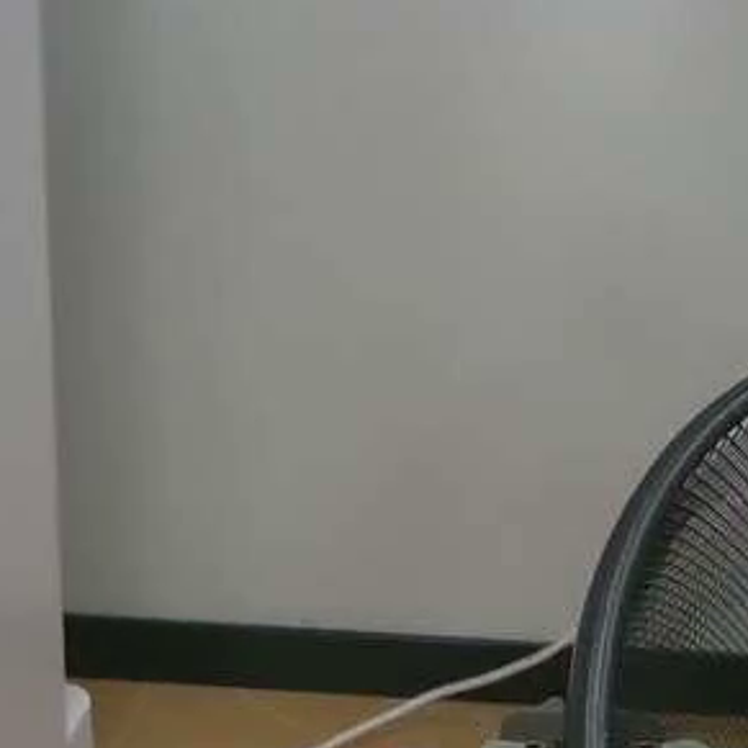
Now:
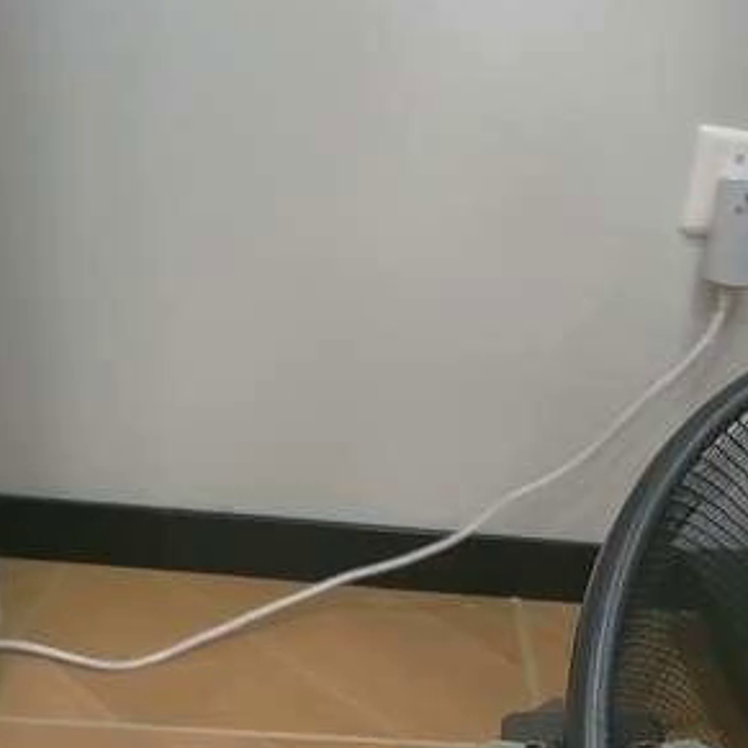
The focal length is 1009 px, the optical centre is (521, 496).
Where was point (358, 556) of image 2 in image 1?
[449, 671]
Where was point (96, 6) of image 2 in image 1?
[193, 138]
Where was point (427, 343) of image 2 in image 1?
[518, 453]
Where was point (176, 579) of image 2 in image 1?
[264, 699]
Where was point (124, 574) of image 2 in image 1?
[213, 695]
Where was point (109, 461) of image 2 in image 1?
[198, 580]
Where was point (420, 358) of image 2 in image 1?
[511, 469]
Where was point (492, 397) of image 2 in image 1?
[584, 506]
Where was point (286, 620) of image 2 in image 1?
[379, 741]
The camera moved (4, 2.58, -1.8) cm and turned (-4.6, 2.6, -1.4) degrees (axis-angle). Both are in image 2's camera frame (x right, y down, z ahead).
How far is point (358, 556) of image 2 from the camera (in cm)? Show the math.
In image 1: (449, 671)
Lens distortion: small
With the camera's turn undone = (449, 671) rotated by (4.6, -2.6, 1.4) degrees = (401, 587)
Disparity in x = 401 - 358 = 43 px
Pixels from centre = 401 - 521 = -120 px
Depth = (focal length × move right - pixels from centre × move ahead) / disparity = (1009 × 4 - (-120) × (-1.8)) / 43 = (4036 - 216) / 43 = 3820 / 43 = 88.8 cm
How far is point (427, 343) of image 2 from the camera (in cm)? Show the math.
In image 1: (518, 453)
Lens distortion: small
With the camera's turn undone = (518, 453) rotated by (4.6, -2.6, 1.4) degrees = (474, 371)
Disparity in x = 474 - 427 = 47 px
Pixels from centre = 474 - 521 = -47 px
Depth = (focal length × move right - pixels from centre × move ahead) / disparity = (1009 × 4 - (-47) × (-1.8)) / 47 = (4036 - 84.6) / 47 = 3951.4 / 47 = 84.1 cm
